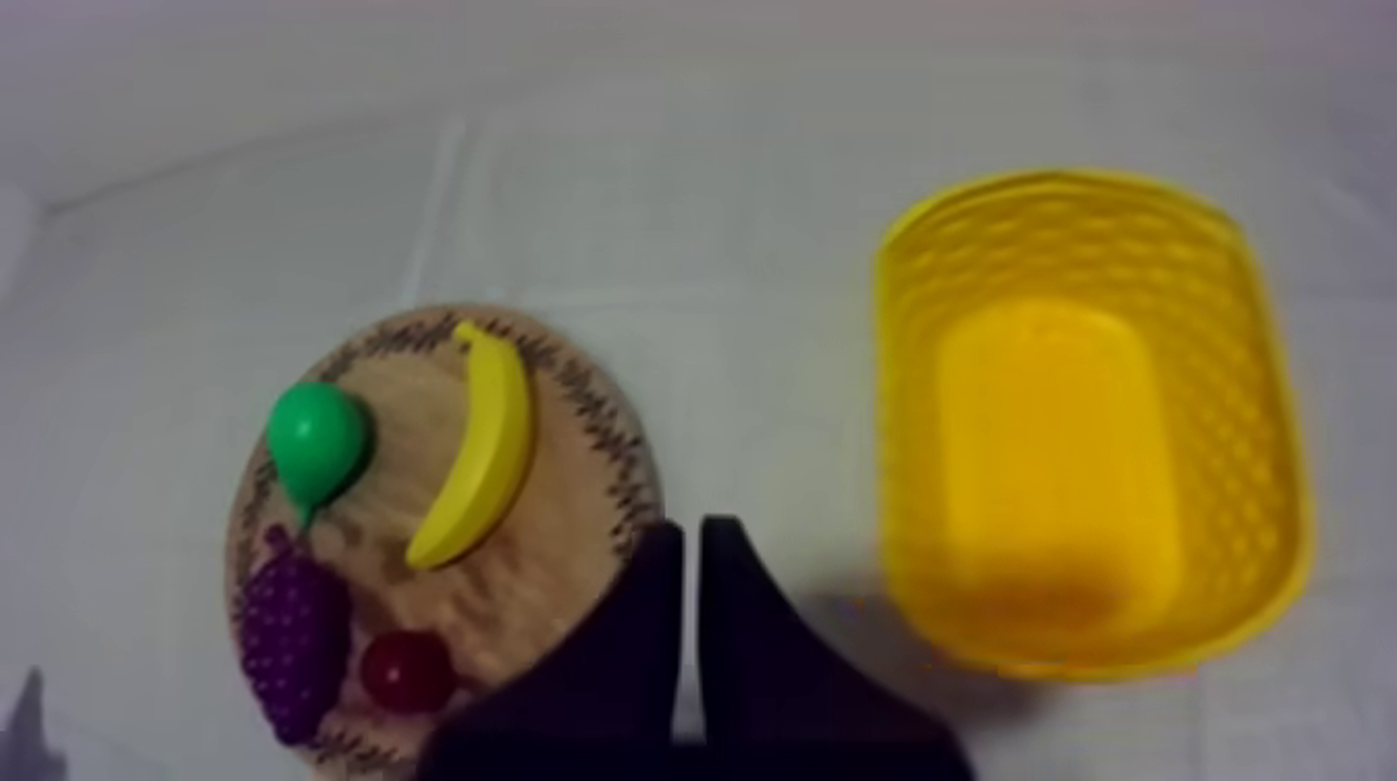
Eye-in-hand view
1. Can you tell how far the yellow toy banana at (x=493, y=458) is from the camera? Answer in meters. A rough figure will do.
0.41 m
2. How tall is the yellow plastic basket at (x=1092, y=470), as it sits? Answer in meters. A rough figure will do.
0.10 m
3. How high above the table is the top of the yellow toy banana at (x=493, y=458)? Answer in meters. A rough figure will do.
0.04 m
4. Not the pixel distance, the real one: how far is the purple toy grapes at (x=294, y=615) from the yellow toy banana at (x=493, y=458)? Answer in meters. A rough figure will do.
0.15 m
